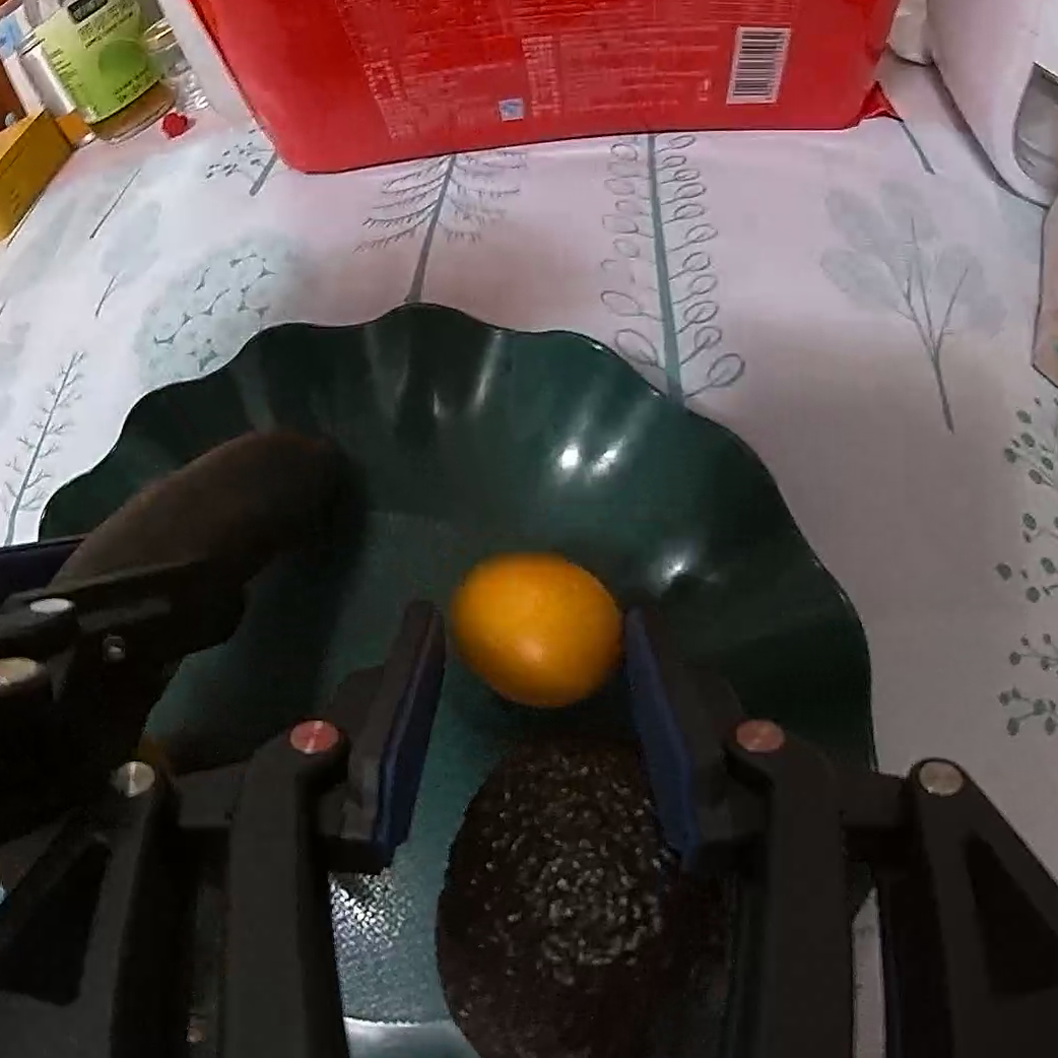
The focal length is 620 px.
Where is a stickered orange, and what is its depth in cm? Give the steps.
Location: (533, 621)
Edge pixels: (535, 553), (535, 706)
Span in the image = 706 - 553 = 153 px
Actual span ≈ 3.1 cm
Depth = focal length * actual span / span in the image = 620 * 3.1 / 153 = 12.6 cm
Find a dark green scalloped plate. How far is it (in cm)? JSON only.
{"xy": [482, 439], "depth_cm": 16.1}
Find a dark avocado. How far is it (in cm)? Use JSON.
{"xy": [579, 951], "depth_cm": 6.8}
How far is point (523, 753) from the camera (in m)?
0.10
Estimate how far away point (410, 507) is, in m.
0.16
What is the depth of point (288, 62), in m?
0.19
